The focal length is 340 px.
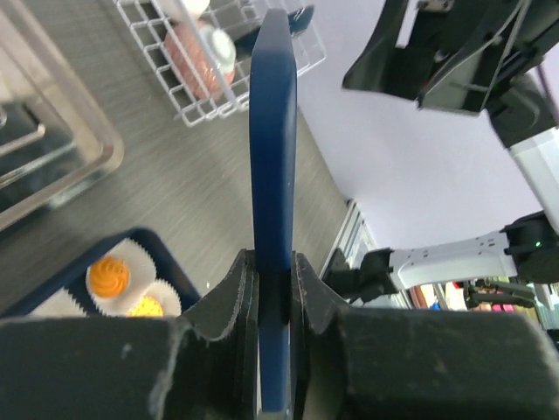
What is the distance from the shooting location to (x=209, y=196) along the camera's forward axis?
0.50 m

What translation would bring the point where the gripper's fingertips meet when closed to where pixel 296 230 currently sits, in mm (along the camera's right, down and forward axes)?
(35, 19, 531)

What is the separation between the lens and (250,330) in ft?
0.30

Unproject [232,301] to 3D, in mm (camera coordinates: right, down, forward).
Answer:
(-12, 22, 86)

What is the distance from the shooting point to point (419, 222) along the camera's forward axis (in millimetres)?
927

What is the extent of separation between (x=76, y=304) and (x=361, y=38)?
732 millimetres

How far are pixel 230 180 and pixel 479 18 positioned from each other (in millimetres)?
378

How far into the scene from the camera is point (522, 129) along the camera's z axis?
0.39 m

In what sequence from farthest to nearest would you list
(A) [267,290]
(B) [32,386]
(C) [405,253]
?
(C) [405,253] → (A) [267,290] → (B) [32,386]

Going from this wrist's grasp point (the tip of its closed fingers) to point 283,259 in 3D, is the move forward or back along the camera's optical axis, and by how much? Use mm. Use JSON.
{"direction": "back", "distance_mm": 35}

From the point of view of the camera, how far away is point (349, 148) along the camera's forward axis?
2.900 ft

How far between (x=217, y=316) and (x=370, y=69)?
321mm

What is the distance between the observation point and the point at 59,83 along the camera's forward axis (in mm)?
357

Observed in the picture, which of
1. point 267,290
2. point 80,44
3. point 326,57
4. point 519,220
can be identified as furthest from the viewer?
point 326,57

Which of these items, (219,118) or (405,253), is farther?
(405,253)

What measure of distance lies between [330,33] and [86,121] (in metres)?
0.59

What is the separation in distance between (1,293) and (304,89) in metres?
0.73

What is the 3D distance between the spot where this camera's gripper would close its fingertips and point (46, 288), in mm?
238

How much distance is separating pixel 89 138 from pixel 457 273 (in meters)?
0.57

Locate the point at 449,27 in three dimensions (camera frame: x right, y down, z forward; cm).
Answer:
(15.8, -17.2, 31.7)

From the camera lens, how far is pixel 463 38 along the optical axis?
0.31 m

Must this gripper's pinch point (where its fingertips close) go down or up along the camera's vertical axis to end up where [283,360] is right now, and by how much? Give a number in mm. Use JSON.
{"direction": "down", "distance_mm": 41}

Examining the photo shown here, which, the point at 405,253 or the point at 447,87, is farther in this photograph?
the point at 405,253

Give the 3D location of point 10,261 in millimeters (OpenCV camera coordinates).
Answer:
(-229, 42, 288)

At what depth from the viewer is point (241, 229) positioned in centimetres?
54.5

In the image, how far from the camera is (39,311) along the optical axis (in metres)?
0.28

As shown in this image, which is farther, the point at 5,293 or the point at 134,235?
the point at 134,235
